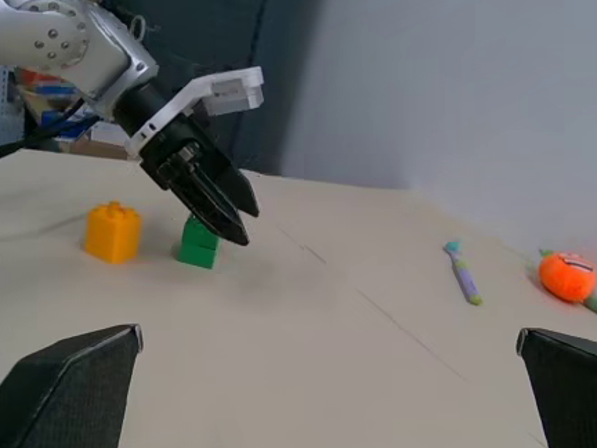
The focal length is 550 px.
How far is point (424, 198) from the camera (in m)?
0.979
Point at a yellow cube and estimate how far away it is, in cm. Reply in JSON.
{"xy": [115, 224], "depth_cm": 41.7}
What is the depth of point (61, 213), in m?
0.482
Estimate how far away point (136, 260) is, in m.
0.442
